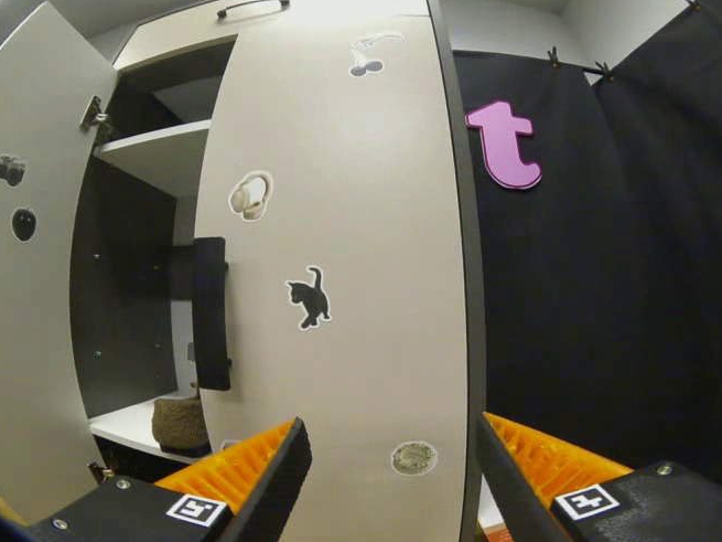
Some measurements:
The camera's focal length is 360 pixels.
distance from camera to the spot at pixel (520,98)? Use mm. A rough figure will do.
Approx. 768 millimetres.
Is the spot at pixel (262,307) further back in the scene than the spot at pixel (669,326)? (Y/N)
N.
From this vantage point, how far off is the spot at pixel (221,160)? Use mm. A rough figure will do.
Approx. 311 millimetres.
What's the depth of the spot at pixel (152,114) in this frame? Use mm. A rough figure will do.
Approx. 488 millimetres.
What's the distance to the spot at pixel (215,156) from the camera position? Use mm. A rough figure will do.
Approx. 313 millimetres.
